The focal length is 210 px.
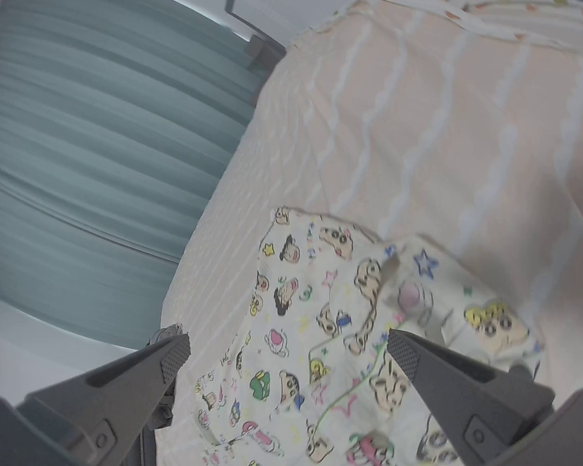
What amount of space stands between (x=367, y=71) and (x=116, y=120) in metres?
1.552

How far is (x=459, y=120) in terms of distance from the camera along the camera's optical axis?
0.517ft

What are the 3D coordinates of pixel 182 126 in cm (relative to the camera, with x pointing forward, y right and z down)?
(121.8, -72.3, -71.2)

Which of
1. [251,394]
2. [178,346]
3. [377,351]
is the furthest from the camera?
[251,394]

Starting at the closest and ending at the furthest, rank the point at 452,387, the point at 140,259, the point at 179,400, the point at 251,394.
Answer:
the point at 452,387
the point at 251,394
the point at 179,400
the point at 140,259

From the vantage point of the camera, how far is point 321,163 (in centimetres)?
32.1

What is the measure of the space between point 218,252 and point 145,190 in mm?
1073

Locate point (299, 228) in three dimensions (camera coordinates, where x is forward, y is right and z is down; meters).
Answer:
(0.314, 0.012, -0.007)

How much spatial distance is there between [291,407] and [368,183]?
0.300 meters

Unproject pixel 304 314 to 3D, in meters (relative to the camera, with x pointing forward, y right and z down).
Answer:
(0.262, 0.018, 0.105)

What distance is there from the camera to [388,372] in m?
0.154

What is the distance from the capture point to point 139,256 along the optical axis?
1512 millimetres

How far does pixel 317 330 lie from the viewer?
23.8 centimetres

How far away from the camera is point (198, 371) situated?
19.84 inches

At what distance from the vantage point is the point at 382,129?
21.9 cm

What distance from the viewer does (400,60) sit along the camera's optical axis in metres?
0.201

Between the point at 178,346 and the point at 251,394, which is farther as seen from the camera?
the point at 251,394

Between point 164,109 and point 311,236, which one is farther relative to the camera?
point 164,109

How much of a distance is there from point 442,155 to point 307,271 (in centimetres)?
21.3

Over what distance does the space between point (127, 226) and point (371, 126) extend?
69.99 inches

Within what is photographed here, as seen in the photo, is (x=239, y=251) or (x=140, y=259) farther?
(x=140, y=259)

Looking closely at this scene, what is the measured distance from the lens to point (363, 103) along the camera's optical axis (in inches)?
9.44

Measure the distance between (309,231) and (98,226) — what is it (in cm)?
180.9
